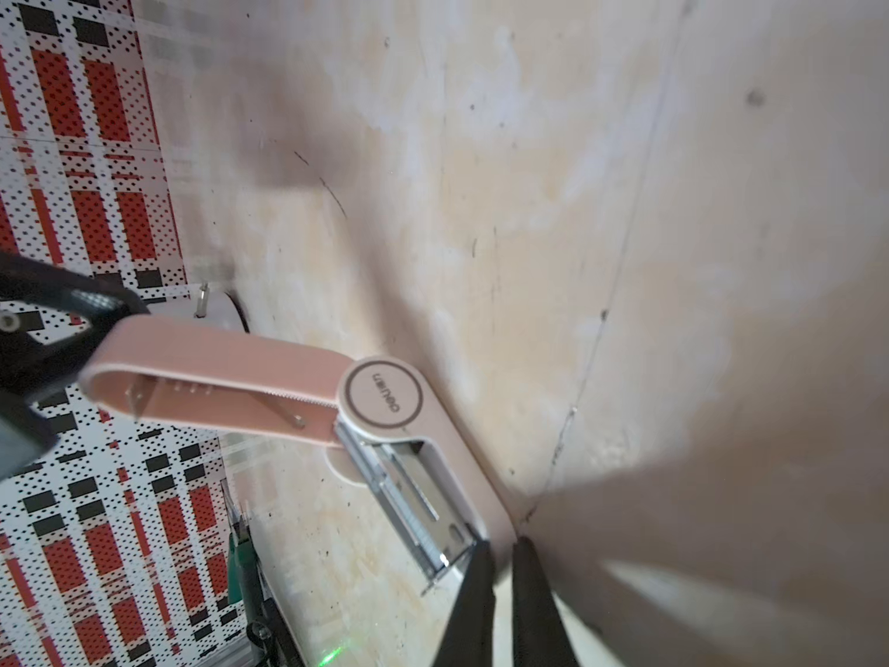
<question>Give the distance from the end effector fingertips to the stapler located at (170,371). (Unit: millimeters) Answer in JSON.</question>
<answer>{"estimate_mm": 91}</answer>
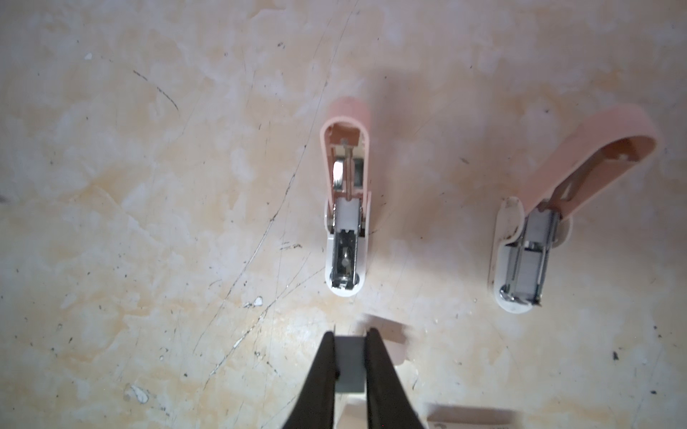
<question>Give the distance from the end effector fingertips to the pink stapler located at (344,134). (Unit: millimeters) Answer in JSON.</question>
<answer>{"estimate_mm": 82}</answer>
